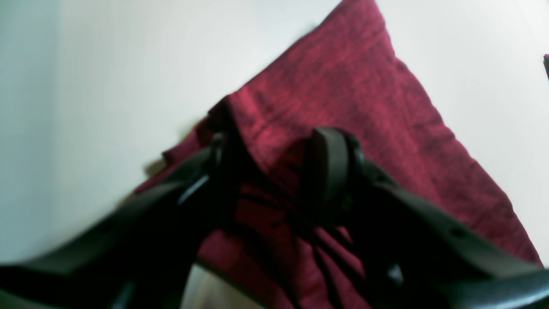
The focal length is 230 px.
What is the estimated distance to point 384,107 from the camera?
0.500ft

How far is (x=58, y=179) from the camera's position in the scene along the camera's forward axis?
0.092 meters

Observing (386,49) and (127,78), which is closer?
(127,78)

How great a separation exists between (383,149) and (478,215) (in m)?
0.096

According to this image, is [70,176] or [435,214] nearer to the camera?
[435,214]

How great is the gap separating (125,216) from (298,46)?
4.79 inches

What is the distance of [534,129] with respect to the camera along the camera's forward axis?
206 millimetres

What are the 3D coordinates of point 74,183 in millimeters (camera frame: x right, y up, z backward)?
(-83, -11, -93)

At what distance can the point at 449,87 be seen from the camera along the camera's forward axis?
0.179 meters

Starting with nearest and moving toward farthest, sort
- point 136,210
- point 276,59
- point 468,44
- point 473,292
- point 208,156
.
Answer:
point 473,292 < point 136,210 < point 208,156 < point 276,59 < point 468,44

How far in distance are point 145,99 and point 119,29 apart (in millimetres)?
35

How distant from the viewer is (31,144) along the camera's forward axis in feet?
0.297

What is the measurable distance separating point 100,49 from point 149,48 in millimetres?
20

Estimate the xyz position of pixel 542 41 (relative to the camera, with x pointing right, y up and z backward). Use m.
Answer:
(0.270, 0.118, -0.231)

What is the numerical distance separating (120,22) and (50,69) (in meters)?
0.036

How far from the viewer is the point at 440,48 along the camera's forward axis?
0.183 meters

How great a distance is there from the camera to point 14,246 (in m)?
0.085

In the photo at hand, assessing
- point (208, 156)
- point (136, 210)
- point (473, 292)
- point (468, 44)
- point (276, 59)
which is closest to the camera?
point (473, 292)

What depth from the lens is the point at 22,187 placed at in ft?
0.289

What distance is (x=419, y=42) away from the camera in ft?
0.579

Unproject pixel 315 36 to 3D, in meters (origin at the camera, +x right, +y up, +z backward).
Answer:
(0.022, 0.073, -0.141)

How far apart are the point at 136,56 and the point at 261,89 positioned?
61 millimetres

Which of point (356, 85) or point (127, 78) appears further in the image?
point (356, 85)
